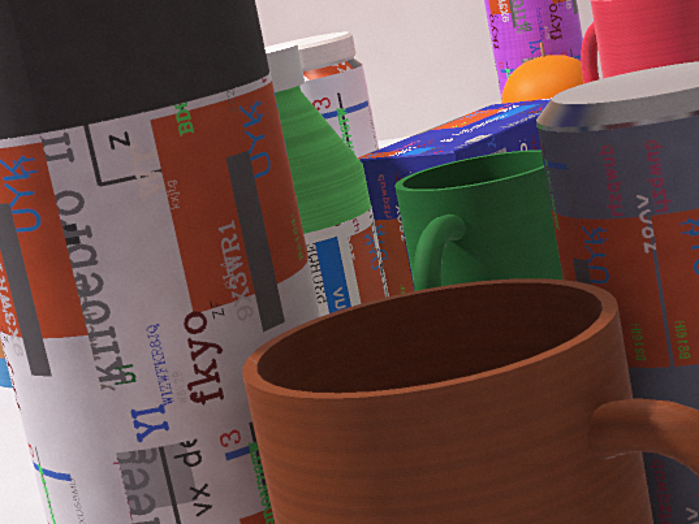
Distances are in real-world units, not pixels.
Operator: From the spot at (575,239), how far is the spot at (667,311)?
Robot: 2.5 cm
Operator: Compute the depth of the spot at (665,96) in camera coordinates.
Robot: 32.1 cm
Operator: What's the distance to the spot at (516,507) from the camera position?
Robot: 28.9 cm
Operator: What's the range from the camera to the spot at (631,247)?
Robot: 32.8 cm
